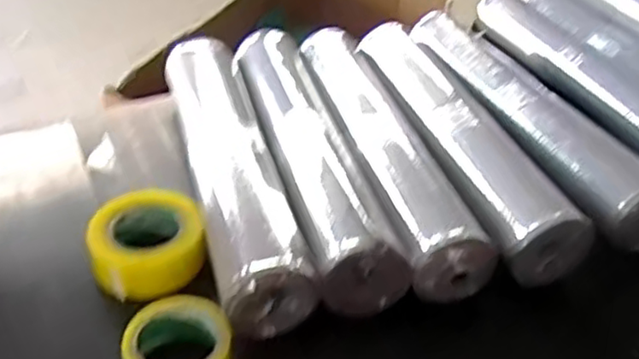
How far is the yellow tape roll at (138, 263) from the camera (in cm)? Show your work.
Endpoints: (85, 242), (204, 242)
Physical span: about 13.2 cm
Span in pixels = 204 - 85 = 119 px
Focal length: about 670 px
Depth = focal length * physical span / span in pixels = 670 * 13.2 / 119 = 74.3 cm
